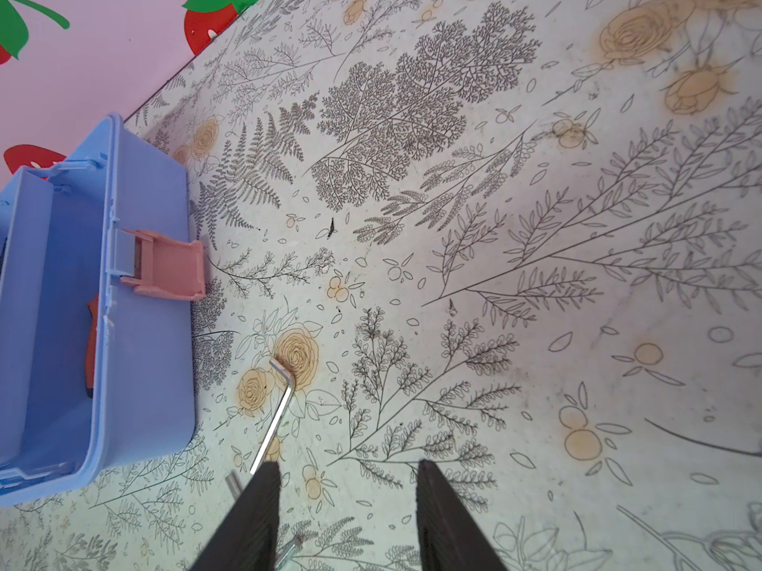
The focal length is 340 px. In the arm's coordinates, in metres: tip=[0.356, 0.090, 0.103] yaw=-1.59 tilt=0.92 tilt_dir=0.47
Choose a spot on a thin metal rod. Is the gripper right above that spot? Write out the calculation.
Thin metal rod: pixel (276, 365)
Where the gripper would land: (440, 448)
Gap right in the image: about -0.104 m
Gap up in the image: about 0.042 m
Image right, in the arm's axes = (cos(yaw), sin(yaw)) = (cos(-1.59), sin(-1.59)) = (-0.019, -1.000)
Image up, in the arm's axes = (-sin(yaw), cos(yaw)) = (1.000, -0.019)
Move = gap right * image right + gap up * image up = -0.104 * (-0.019, -1.000) + 0.042 * (1.000, -0.019) = (0.044, 0.103) m
Goal = tip + move = (0.356, 0.090) + (0.044, 0.103) = (0.400, 0.193) m
Length of the move = sqrt(0.044^2 + 0.103^2) = 0.112 m
Lined up (within 0.02 m)? 0.112 >= 0.02, so no
